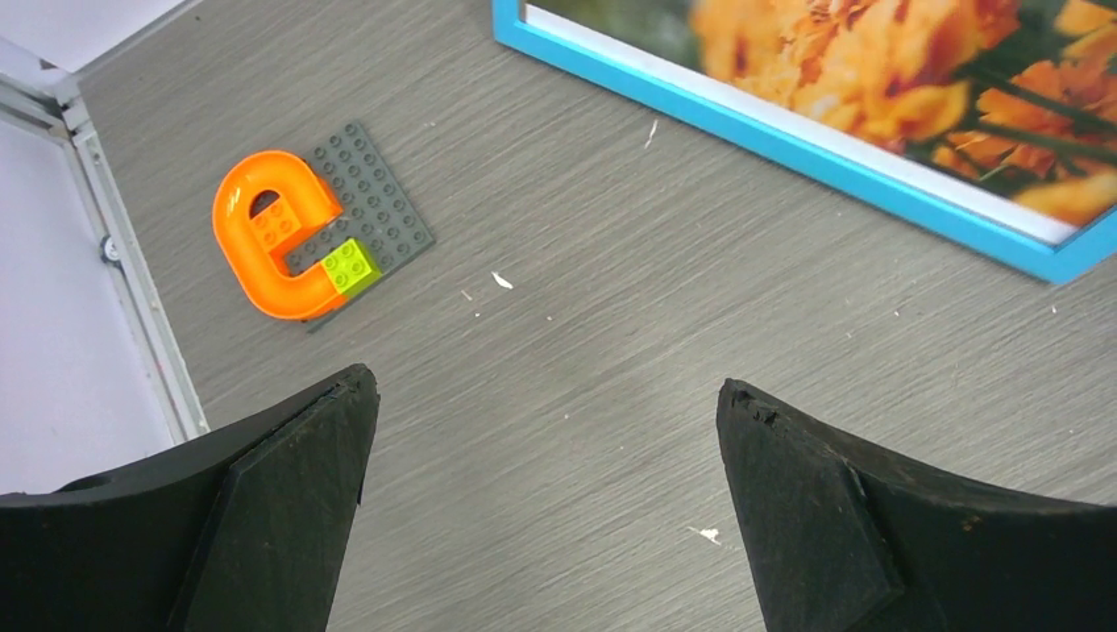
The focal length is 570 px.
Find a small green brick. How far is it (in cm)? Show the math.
Position in the image: (351, 266)
Edge pixels: (336, 249), (366, 288)
Apparent size = √((366 - 336)² + (288 - 249)²) = 49 px
Real size ≈ 3.7 cm
Depth = focal length × real size / apparent size = 570 × 3.7 / 49 = 43.0 cm
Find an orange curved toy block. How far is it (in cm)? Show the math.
Position in the image: (257, 237)
Edge pixels: (229, 263), (341, 208)
Apparent size = √((341 - 229)² + (263 - 208)²) = 125 px
Real size ≈ 9.8 cm
Depth = focal length × real size / apparent size = 570 × 9.8 / 125 = 44.7 cm
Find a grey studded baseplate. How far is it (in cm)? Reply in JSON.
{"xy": [382, 220], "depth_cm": 44.9}
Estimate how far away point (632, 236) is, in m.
0.42
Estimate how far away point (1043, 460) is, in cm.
36.1
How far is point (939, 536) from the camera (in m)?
0.06
